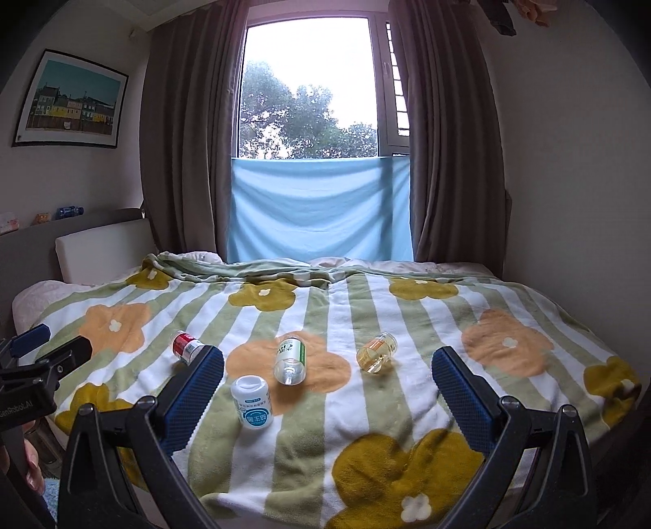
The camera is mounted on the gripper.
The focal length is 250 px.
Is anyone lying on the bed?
No, nobody is lying on the bed.

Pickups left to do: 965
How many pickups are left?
There are 965 pickups left to do.

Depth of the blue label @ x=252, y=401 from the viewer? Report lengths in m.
0.305

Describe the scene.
A bedroom is seen from behind black gripper jaws, with a striped, floral blanket spread over a bed. Several small containers lie on the blanket. Behind the bed, dark curtains frame a window whose lower part is covered by light blue cloth.

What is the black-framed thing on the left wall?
It is a framed picture of a row of buildings.

